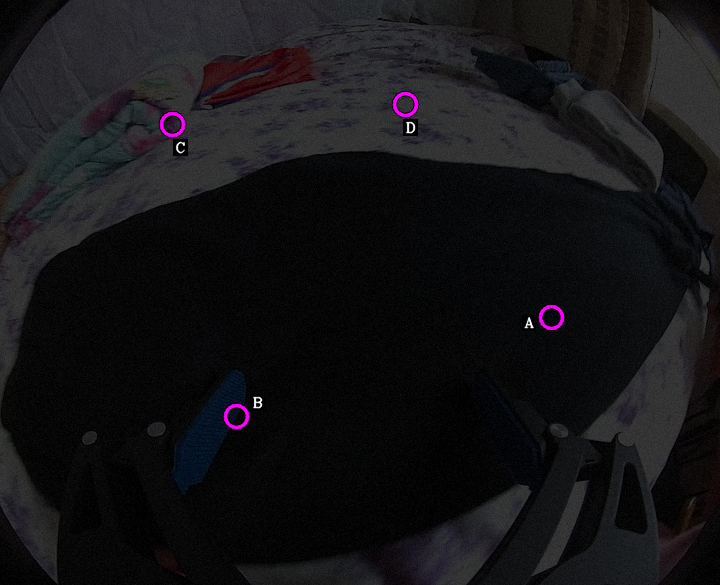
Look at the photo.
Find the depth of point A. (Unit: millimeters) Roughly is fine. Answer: From where the picture was taken, point A is about 120 millimetres away.
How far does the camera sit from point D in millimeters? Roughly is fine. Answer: The photo places point D at a depth of 301 millimetres.
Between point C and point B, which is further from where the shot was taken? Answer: In terms of distance to the camera, between point B and point C the larger belongs to point C.
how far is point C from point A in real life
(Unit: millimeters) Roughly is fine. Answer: The direct distance between point A and point C works out to 454 millimetres.
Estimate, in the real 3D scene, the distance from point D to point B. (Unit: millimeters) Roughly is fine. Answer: Measured in 3D, the distance from point D to point B is 384 millimetres.
